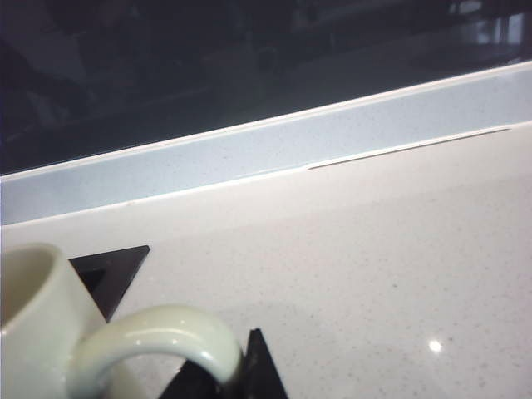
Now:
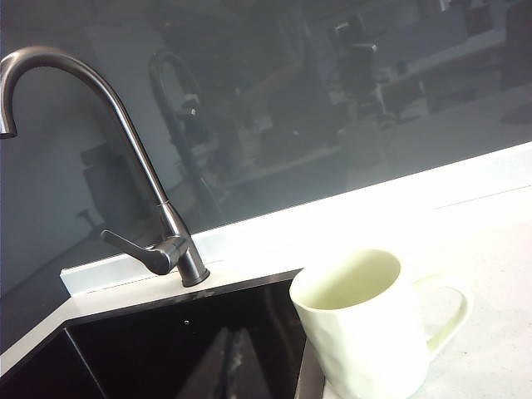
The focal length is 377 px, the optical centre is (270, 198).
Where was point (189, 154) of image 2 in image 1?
out of view
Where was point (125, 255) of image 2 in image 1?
out of view
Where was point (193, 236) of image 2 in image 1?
out of view
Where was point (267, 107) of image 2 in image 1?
out of view
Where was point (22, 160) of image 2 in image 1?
out of view
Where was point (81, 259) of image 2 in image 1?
out of view
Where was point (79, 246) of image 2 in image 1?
out of view
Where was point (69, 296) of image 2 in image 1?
out of view
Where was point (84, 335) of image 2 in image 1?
out of view
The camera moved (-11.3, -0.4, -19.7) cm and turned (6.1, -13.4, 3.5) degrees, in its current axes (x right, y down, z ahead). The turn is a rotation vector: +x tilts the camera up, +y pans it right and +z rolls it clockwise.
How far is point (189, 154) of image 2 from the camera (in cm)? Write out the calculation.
Match in image 1: out of view, so can't triangulate
Depth ≈ 64.3 cm
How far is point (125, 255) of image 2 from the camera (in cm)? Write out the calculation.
Match in image 1: out of view, so can't triangulate
Depth ≈ 73.2 cm
